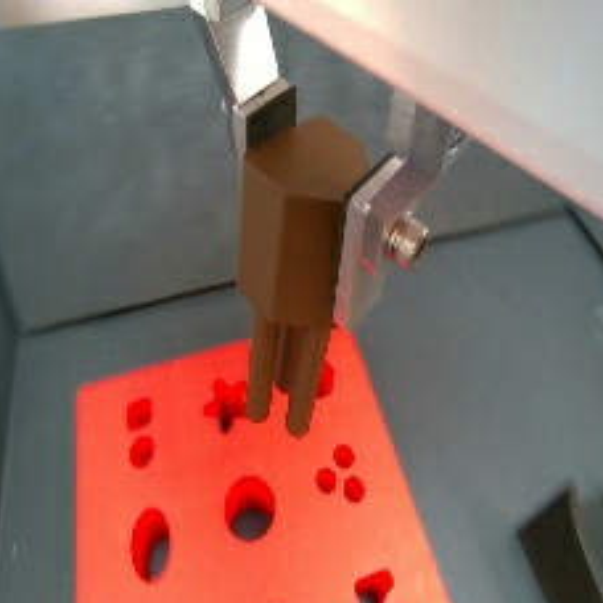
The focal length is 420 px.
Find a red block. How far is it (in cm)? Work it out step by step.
Location: (339, 577)
Opposite edges: (78, 505), (411, 505)
Span in the image = 411 - 78 = 333 px
Physical span: about 23.2 cm
Depth = focal length * physical span / span in the image = 420 * 23.2 / 333 = 29.3 cm
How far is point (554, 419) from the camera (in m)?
0.38
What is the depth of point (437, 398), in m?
0.39
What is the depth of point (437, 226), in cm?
47.5
